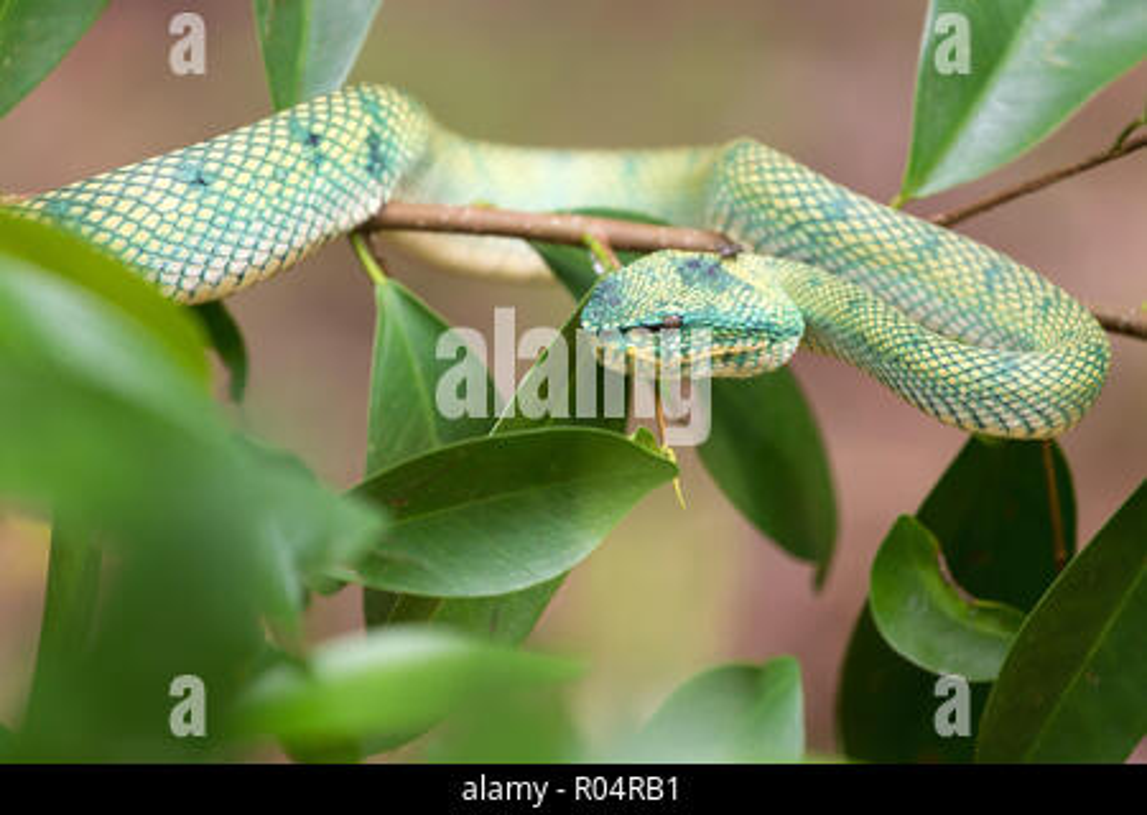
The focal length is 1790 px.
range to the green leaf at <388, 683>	26.7 centimetres
